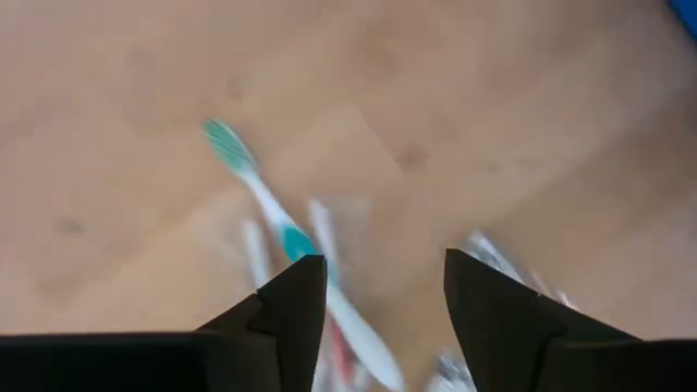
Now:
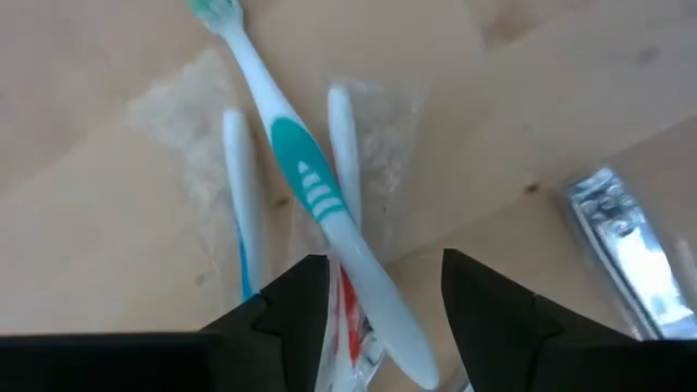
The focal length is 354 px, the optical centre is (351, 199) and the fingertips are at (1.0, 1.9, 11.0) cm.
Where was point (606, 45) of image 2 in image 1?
[468, 165]
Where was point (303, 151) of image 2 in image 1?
[298, 241]
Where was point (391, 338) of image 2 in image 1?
[368, 359]
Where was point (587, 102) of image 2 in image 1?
[465, 195]
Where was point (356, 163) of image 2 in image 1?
[334, 245]
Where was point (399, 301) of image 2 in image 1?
[370, 331]
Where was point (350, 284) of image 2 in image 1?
[339, 329]
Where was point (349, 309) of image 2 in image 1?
[340, 346]
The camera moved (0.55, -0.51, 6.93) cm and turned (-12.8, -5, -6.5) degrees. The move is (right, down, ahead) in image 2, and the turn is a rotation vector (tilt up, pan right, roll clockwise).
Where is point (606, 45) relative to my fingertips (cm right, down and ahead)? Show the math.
Match in image 1: (468, 165)
Lens distortion: small
Without the rotation = (468, 165) rotated by (12.8, 5, 6.5) degrees = (518, 96)
Parallax in x = 518 − 606 = -88 px
Pixels from centre = 518 − 351 = 167 px
Depth = (focal length × move right − pixels from centre × move ahead) ÷ parallax = (354 × 0.55 − 167 × 6.93) ÷ (-88) = (194.7 − 1157.31) ÷ (-88) = -962.61 ÷ (-88) = 10.9 cm
Right of the camera = (x − centre x) × depth ÷ focal length = (606 − 351) × 10.9 ÷ 354 = 7.9 cm
Down from the camera = (y − centre y) × depth ÷ focal length = (45 − 199) × 10.9 ÷ 354 = -4.7 cm
Offset = (right, down, depth) − fingertips = (7.9, -4.7, 10.9) − (1.0, 1.9, 11.0) = (6.9, -6.6, -0.1) cm
Between the fingers? no
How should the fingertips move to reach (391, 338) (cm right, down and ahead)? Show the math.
Match in image 1: (368, 359)
Lens distortion: small
Without the rotation = (368, 359) rotated by (12.8, 5, 6.5) degrees = (384, 274)
Parallax in y = 274 − 338 = -64 px
Pixels from centre = 274 − 199 = 75 px
Depth = (focal length × move down − pixels from centre × move ahead) ÷ parallax = (354 × (-0.51) − 75 × 6.93) ÷ (-64) = (-180.54 − 519.75) ÷ (-64) = -700.29 ÷ (-64) = 10.9 cm
Right of the camera = (x − centre x) × depth ÷ focal length = (391 − 351) × 10.9 ÷ 354 = 1.2 cm
Down from the camera = (y − centre y) × depth ÷ focal length = (338 − 199) × 10.9 ÷ 354 = 4.3 cm
Offset = (right, down, depth) − fingertips = (1.2, 4.3, 10.9) − (1.0, 1.9, 11.0) = (0.2, 2.4, -0.1) cm
Between the fingers? no
